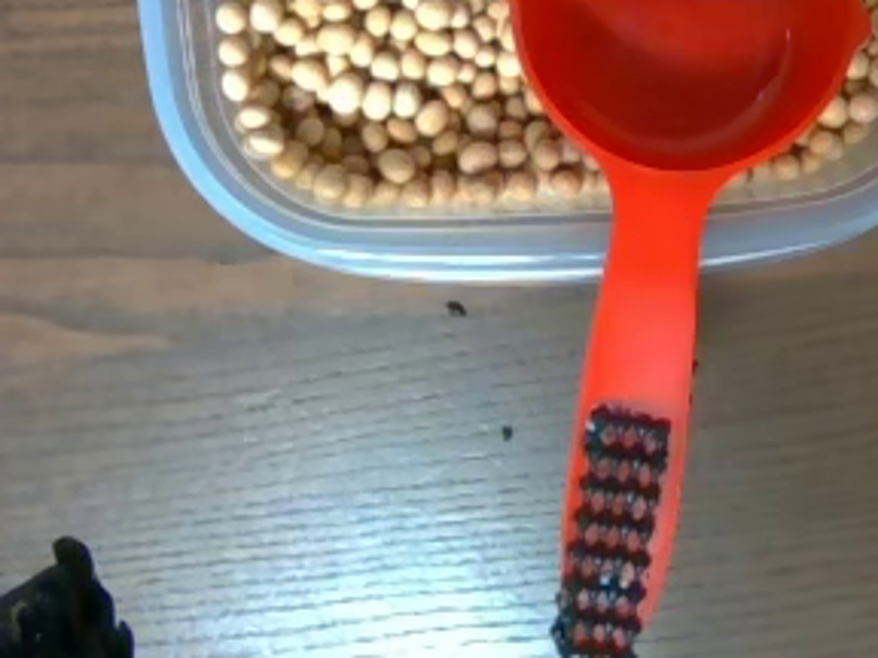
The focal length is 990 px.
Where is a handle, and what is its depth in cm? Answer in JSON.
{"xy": [635, 382], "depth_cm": 18.5}
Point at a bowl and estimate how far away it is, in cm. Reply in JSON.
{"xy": [778, 217], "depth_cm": 19.7}
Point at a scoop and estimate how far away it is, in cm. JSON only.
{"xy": [690, 25], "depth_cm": 19.3}
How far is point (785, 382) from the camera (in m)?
0.26
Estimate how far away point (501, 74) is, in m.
0.21
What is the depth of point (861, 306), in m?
0.26
